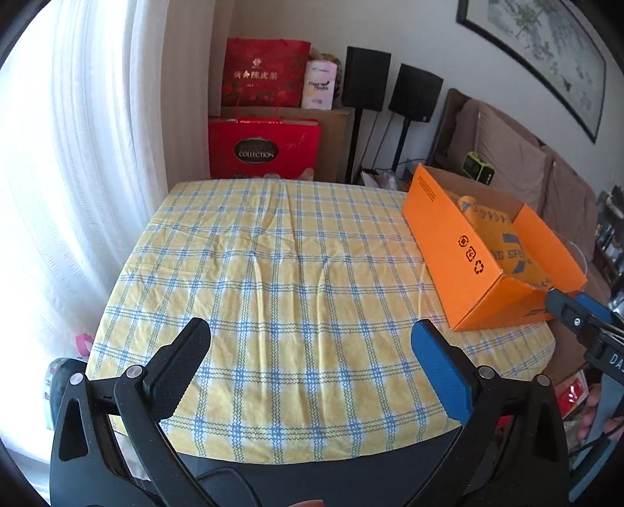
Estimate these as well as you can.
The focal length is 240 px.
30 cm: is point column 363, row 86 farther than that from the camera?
Yep
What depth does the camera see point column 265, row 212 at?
34 cm
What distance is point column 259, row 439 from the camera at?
13 cm
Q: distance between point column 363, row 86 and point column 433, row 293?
70 cm
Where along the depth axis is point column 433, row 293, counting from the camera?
27 cm
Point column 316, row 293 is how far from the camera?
25 cm
